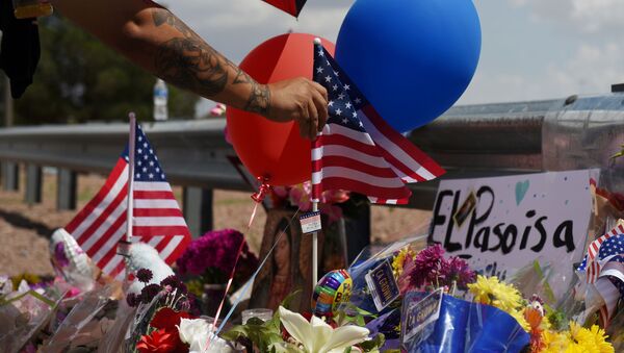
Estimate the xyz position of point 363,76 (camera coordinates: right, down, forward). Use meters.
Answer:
(0.20, -0.38, 3.37)

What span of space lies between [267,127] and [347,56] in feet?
1.37

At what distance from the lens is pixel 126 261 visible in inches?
148

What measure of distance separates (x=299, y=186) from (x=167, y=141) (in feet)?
13.2

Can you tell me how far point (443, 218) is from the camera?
3.78m

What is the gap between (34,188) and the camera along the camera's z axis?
1377 cm

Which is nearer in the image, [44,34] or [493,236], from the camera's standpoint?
[493,236]

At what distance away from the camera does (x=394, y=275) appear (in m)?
3.12

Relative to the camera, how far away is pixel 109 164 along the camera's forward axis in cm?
983

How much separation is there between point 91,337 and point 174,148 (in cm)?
456

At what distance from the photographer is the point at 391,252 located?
11.1 ft

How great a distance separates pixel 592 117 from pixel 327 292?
58.1 inches

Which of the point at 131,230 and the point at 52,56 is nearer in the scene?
the point at 131,230

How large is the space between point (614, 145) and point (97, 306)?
2097mm

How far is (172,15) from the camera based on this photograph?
2660mm

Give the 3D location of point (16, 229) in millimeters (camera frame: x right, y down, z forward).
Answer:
(-3267, 586, 9812)

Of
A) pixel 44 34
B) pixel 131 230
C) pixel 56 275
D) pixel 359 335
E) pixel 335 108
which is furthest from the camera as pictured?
pixel 44 34

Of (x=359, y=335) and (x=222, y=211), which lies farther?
(x=222, y=211)

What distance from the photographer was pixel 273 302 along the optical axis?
4137 millimetres

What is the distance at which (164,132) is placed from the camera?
7.91 meters

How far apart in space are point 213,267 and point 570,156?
185 cm

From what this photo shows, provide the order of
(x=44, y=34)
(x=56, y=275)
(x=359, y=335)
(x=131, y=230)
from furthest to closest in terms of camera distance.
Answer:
(x=44, y=34), (x=56, y=275), (x=131, y=230), (x=359, y=335)

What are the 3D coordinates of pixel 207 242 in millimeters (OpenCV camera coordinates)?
(-528, 331, 4492)
